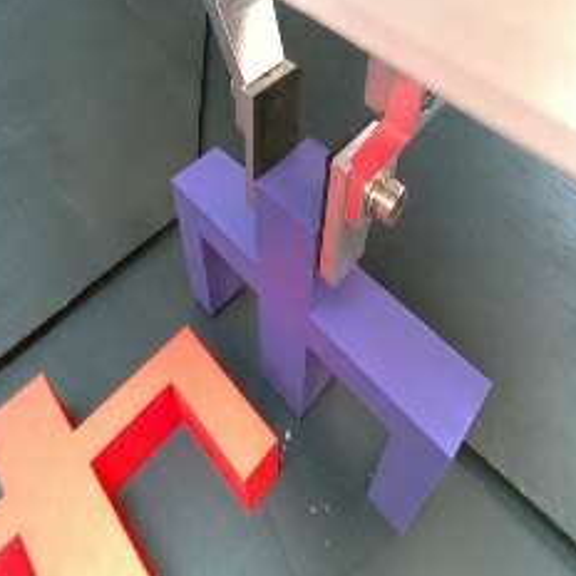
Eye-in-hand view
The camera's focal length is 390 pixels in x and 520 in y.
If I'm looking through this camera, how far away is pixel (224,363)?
It's about 0.224 metres away.
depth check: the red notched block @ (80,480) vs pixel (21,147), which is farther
That would be pixel (21,147).
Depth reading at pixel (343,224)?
It's 0.121 metres away.
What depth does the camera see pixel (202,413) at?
Close to 0.175 metres.
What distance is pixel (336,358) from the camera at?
0.153 metres from the camera.
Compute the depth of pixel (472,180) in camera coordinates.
0.199 metres or so.
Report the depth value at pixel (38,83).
That's 0.230 metres.
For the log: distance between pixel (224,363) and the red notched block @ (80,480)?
Around 0.088 metres.
